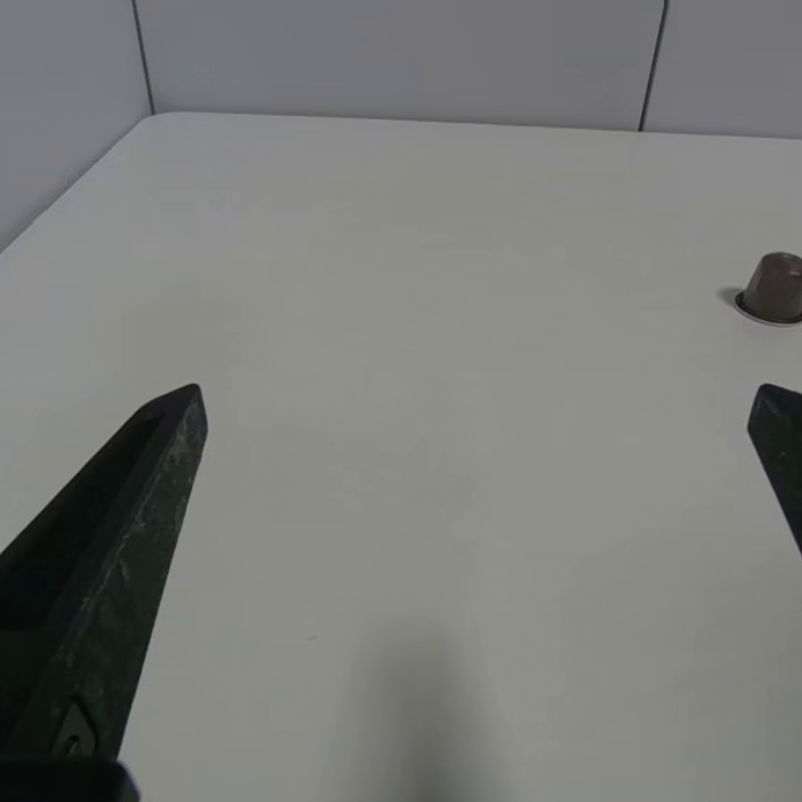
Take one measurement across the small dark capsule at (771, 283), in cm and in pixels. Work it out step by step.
Physical size ≈ 3.7 cm
Opposite edges: (768, 324), (775, 251)
Size in the image = sqrt((775 - 768)^2 + (324 - 251)^2) = 73 px
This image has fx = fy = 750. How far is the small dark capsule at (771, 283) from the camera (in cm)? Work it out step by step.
Distance = focal length * physical size / size in the image = 750 * 3.7 / 73 = 38.0 cm
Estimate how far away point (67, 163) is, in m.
0.513
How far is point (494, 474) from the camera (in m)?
0.300
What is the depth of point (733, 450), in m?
0.312
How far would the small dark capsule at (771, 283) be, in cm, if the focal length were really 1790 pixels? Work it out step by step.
Distance = focal length * physical size / size in the image = 1790 * 3.7 / 73 = 90.7 cm
